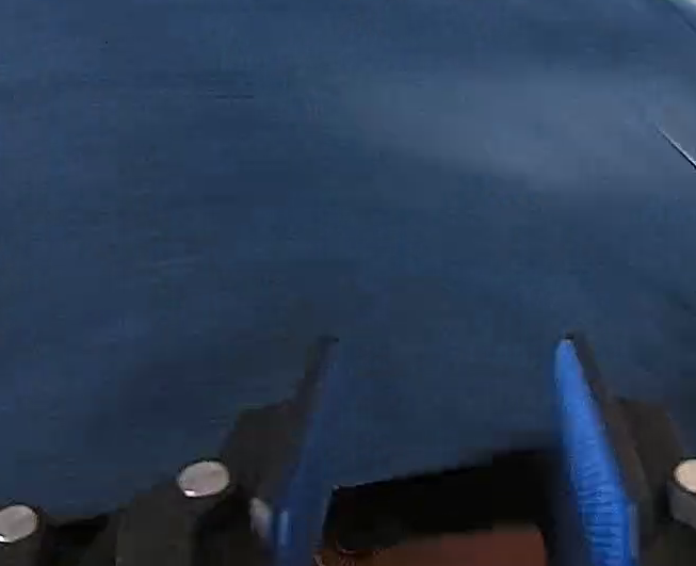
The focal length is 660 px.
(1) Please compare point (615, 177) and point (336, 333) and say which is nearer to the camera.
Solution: Point (336, 333).
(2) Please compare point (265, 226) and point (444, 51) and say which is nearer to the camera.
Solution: Point (265, 226).
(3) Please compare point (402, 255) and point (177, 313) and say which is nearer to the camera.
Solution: Point (177, 313).
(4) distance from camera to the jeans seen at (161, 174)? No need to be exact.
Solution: 20 cm.
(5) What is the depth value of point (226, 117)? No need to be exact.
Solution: 22 cm.
